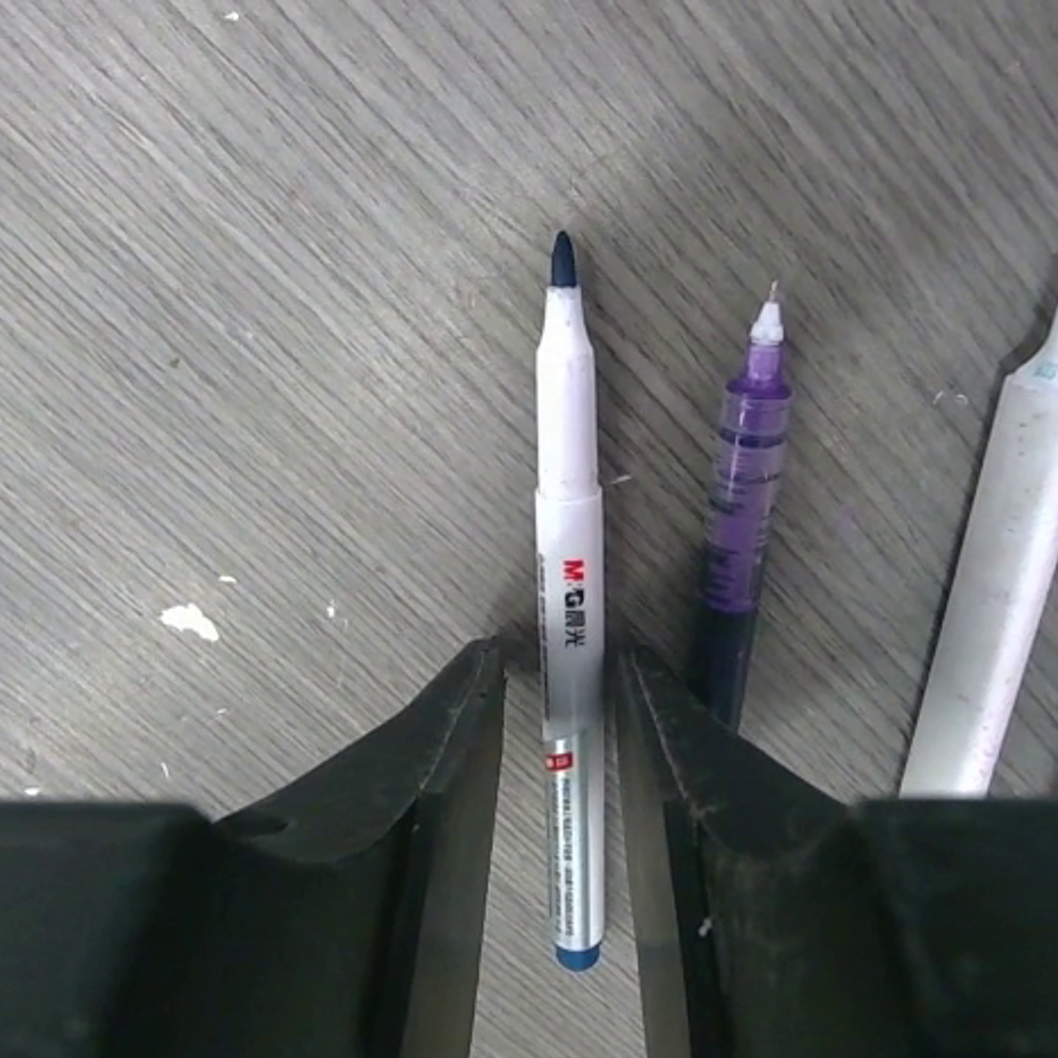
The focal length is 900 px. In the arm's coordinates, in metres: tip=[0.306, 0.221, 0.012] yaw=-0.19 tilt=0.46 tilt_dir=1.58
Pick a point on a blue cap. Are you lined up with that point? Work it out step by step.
Blue cap: pixel (575, 959)
Going straight down, the gripper lands at: (558, 661)
Gap right in the image ~ 0.003 m
Gap up in the image ~ -0.065 m
Image right, in the arm's axes = (cos(yaw), sin(yaw)) = (cos(-0.19), sin(-0.19)) = (0.982, -0.189)
Image up, in the arm's axes = (-sin(yaw), cos(yaw)) = (0.189, 0.982)
Move = gap right * image right + gap up * image up = 0.003 * (0.982, -0.189) + (-0.065) * (0.189, 0.982) = (-0.009, -0.064) m
Goal = tip + move = (0.306, 0.221) + (-0.009, -0.064) = (0.297, 0.157) m
Length of the move = sqrt((-0.009)**2 + (-0.064)**2) = 0.065 m
Lined up (within 0.02 m)? 0.065 >= 0.02, so no
